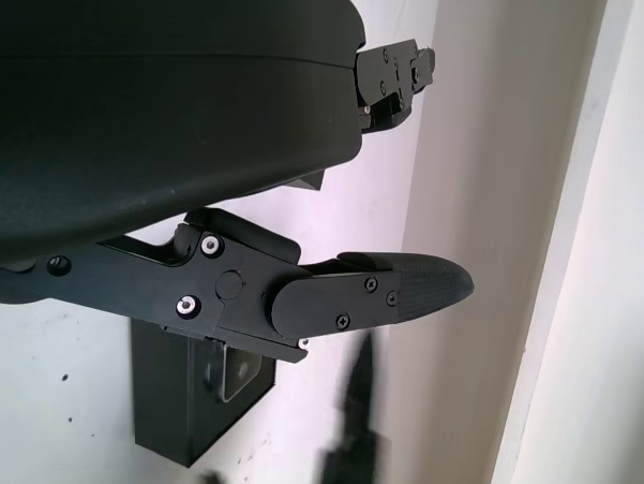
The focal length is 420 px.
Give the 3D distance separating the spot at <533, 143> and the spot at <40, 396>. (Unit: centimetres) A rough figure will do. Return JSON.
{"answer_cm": 65}
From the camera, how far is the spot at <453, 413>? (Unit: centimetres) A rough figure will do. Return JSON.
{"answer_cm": 70}
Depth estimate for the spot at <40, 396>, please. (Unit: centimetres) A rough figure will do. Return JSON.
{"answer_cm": 17}
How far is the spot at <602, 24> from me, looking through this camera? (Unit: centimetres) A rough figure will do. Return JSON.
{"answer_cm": 55}
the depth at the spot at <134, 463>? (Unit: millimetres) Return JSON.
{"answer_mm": 220}
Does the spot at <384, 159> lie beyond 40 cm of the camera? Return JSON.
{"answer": true}
